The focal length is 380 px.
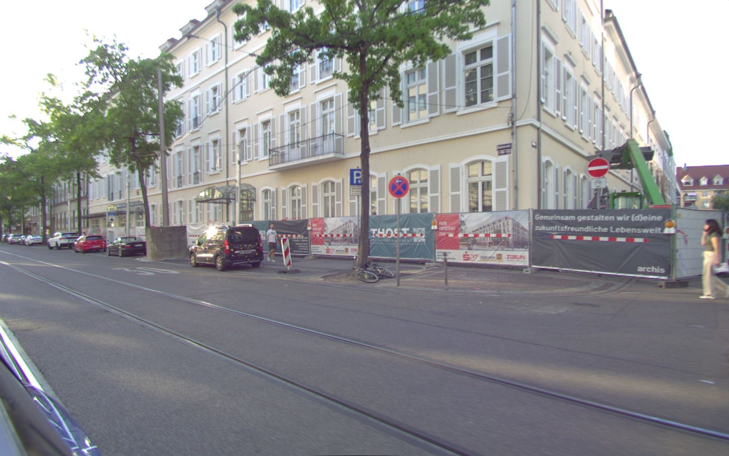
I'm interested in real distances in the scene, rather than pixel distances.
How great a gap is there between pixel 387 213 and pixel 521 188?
5.72m

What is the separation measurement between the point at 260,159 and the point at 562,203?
16.5 meters

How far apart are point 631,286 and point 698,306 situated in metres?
2.77

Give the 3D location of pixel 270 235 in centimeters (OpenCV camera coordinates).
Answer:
(-424, 39, 1818)

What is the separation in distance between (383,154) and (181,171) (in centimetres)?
2123

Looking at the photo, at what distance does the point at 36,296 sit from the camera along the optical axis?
9.01m

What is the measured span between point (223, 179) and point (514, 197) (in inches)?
772

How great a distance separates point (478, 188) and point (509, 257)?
2.83 metres

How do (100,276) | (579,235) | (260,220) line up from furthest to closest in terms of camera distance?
(260,220)
(100,276)
(579,235)

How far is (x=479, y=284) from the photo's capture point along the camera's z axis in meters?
9.86

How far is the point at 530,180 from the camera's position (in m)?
12.6

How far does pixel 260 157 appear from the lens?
2312 cm

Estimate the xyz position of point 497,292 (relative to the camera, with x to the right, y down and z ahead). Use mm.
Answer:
(3233, 1479, 8813)

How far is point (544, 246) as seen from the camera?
11.7m

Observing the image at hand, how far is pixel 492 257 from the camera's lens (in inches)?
505

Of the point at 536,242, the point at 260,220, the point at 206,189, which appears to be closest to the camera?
the point at 536,242

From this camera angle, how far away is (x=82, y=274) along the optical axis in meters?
14.1

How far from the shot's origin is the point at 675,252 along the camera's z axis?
9.55m

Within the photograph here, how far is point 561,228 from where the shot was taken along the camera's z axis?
11.4m

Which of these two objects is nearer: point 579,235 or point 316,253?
point 579,235

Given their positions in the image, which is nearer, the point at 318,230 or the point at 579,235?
the point at 579,235

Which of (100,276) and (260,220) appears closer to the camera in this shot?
(100,276)

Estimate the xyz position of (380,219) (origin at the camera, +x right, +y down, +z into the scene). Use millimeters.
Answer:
(899, -317, 15977)
